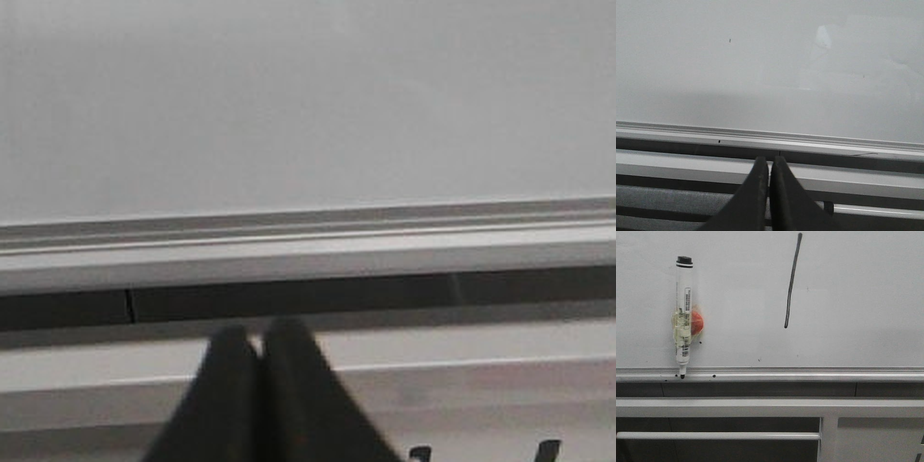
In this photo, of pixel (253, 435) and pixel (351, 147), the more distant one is pixel (351, 147).
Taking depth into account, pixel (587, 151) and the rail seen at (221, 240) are 0.111 metres apart.
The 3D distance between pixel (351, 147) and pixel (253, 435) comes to 0.174 metres.
